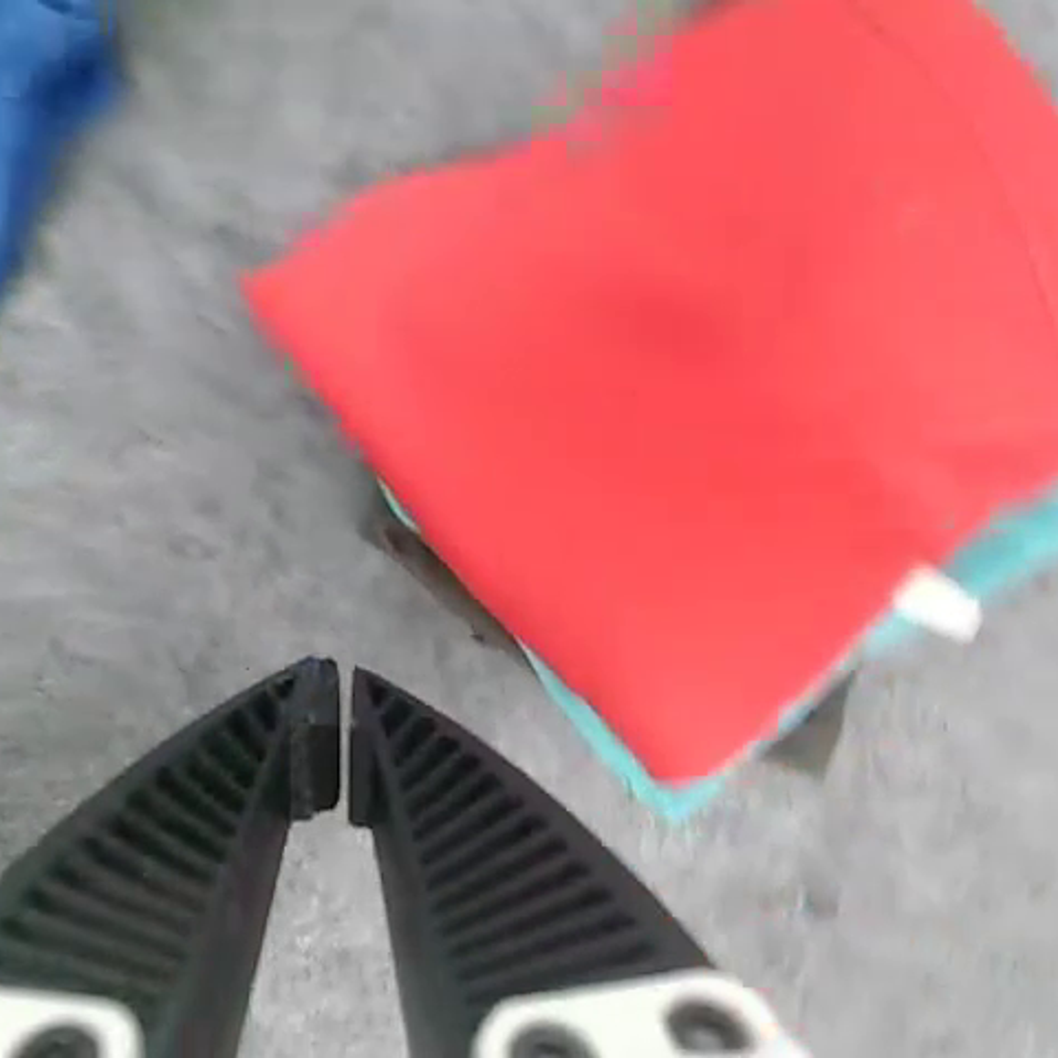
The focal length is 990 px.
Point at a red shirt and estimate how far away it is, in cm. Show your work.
Pixel: (721, 375)
Endpoints: (583, 108), (963, 638)
Span in pixels = sqrt((963 - 583)^2 + (638 - 108)^2) = 652 px
Real span: about 14.2 cm
Distance from the camera = focal length * real span / span in pixels = 990 * 14.2 / 652 = 21.6 cm
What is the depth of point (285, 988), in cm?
29.1
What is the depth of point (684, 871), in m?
0.312
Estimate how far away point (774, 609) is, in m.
0.211
